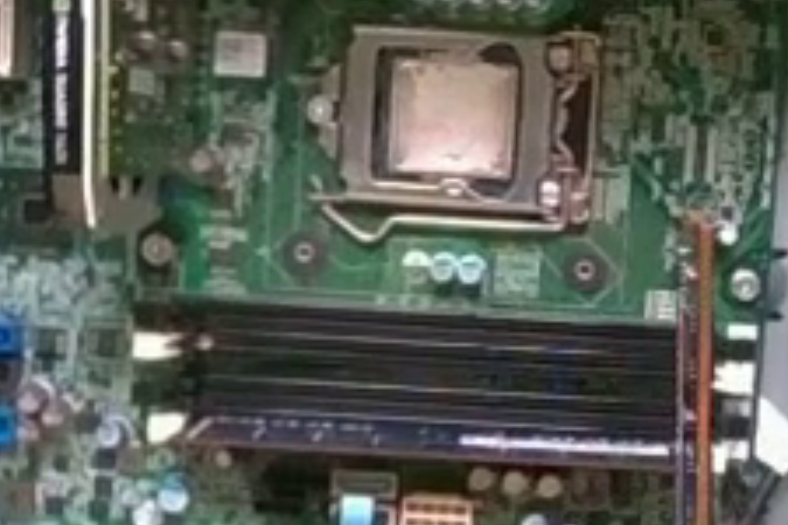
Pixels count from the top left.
1. Answer up or down. In the frame, which way is the motherboard @ (243, 246) from the CPU socket?
down
2. To get the motherboard @ (243, 246) over to the CPU socket, would it have to go right or left in the image?
right
3. Quick check: is the CPU socket narrow enough for fingers that open to 8.5 cm? True or false?
true
